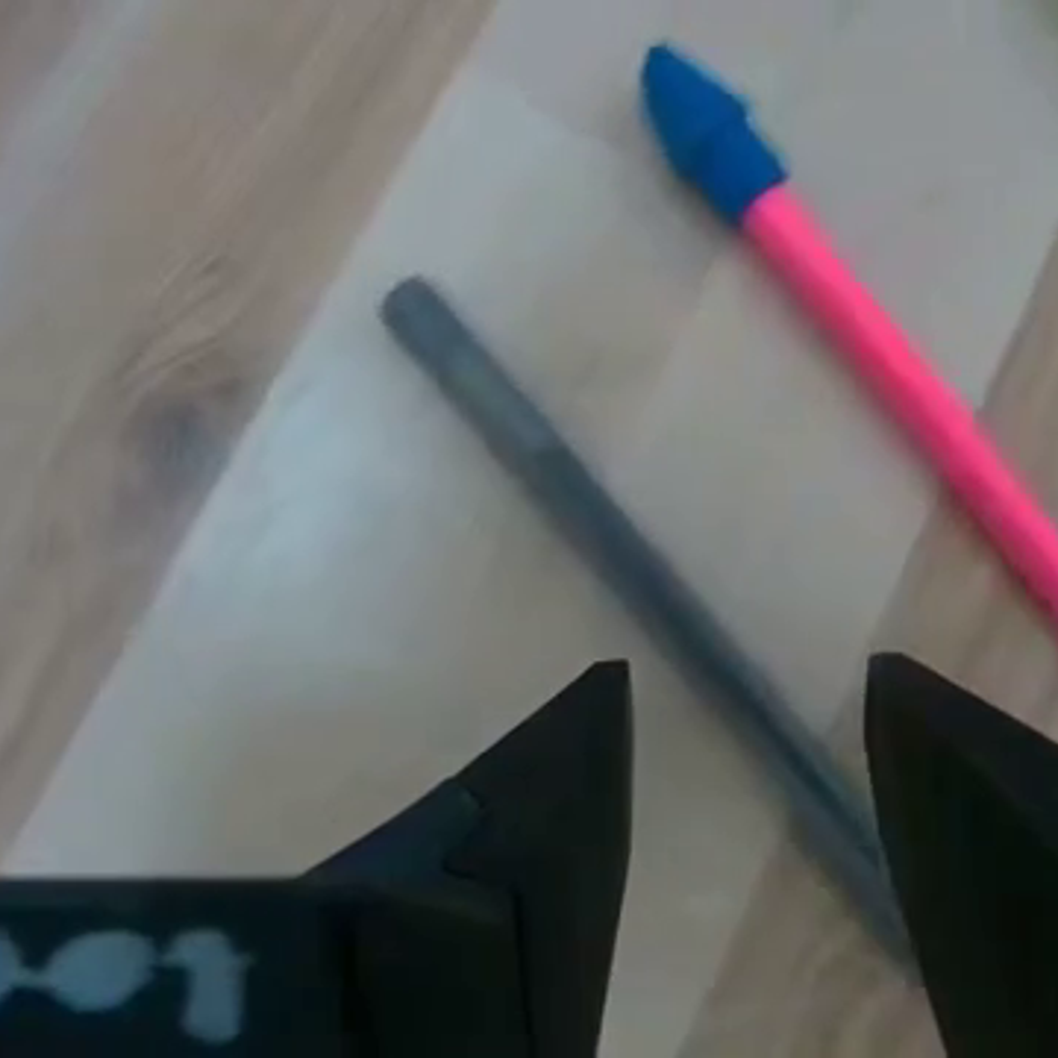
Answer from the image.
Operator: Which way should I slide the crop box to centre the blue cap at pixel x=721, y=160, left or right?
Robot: right
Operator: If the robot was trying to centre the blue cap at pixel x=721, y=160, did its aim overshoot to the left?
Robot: yes
